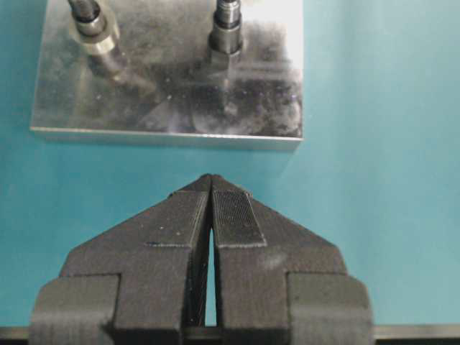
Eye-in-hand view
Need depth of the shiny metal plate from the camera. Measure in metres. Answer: 0.247
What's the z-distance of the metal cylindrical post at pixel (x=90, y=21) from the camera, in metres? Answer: 0.216
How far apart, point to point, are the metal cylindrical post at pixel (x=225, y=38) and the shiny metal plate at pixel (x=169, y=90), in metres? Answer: 0.045
